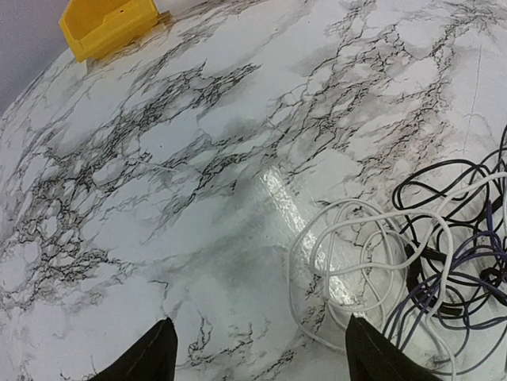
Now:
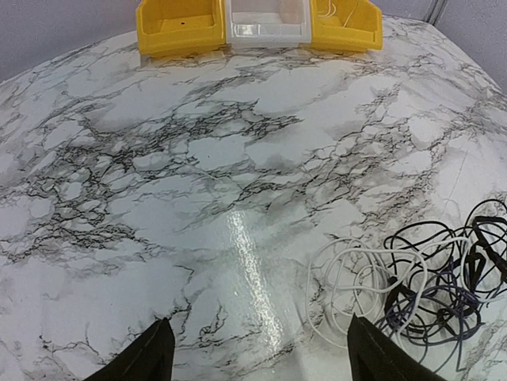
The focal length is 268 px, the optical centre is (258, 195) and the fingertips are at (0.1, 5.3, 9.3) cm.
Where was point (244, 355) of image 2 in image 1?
[239, 369]
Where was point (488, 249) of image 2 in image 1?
out of view
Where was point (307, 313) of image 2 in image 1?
[304, 311]
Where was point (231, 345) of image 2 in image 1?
[223, 360]
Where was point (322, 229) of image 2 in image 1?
[306, 197]
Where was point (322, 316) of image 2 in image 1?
[323, 311]
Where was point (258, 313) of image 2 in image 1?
[245, 320]
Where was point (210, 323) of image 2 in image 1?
[196, 339]
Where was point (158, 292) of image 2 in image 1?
[140, 313]
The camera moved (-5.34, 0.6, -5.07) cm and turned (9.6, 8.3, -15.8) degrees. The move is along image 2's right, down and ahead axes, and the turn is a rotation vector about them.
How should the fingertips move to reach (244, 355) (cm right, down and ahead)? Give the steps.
Match in image 1: (239, 369)
Lens distortion: too large to triangulate
Estimated depth: about 17.0 cm
Right of the camera: about -1.0 cm
Down from the camera: about 11.5 cm
From the fingertips = (right, down, depth) - fingertips = (-1.0, 11.5, 17.0) - (0.1, 5.3, 9.3) = (-1.1, 6.2, 7.7) cm
Between the fingers? no
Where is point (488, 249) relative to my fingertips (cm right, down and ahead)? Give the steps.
Match in image 1: out of view, so can't triangulate
Estimated depth: about 20.0 cm
Right of the camera: about 23.5 cm
Down from the camera: about 5.5 cm
From the fingertips = (right, down, depth) - fingertips = (23.5, 5.5, 20.0) - (0.1, 5.3, 9.3) = (23.4, 0.2, 10.7) cm
Between the fingers? no
